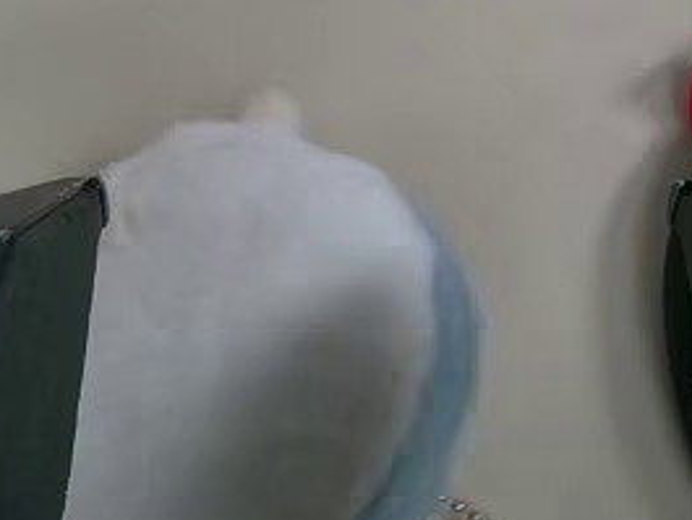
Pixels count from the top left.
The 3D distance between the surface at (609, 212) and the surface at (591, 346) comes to 32 millimetres.
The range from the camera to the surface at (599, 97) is 202 millimetres.
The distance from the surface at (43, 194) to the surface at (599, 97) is 135 millimetres.
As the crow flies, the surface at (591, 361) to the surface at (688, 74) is 77 millimetres.
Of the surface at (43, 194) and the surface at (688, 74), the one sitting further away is the surface at (688, 74).
